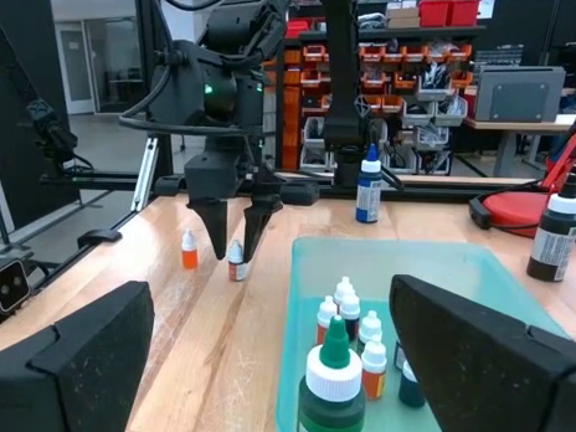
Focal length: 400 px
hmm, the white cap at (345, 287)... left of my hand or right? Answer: right
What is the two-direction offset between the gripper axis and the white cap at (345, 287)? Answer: 90 mm to the right; 125 mm down
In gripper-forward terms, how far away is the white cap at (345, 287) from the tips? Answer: 221 mm
